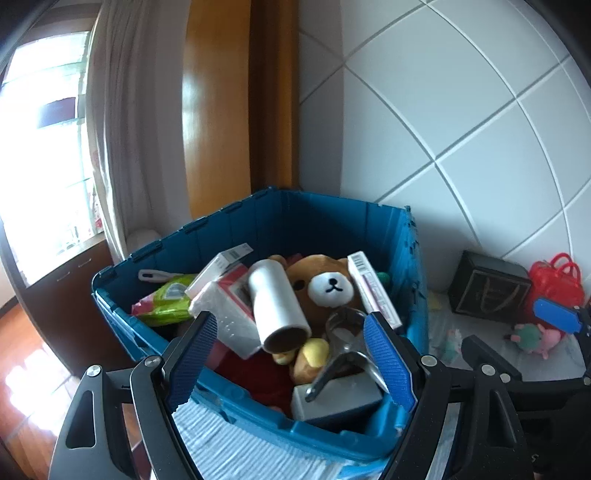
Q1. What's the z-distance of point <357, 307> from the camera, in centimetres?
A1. 23.4 cm.

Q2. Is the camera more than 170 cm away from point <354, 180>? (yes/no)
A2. No.

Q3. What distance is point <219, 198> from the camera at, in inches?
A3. 30.0 in.

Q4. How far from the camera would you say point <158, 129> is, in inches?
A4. 38.7 in.

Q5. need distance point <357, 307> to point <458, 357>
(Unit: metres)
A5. 0.487 m.

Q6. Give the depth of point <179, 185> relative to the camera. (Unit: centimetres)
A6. 109.0 cm.

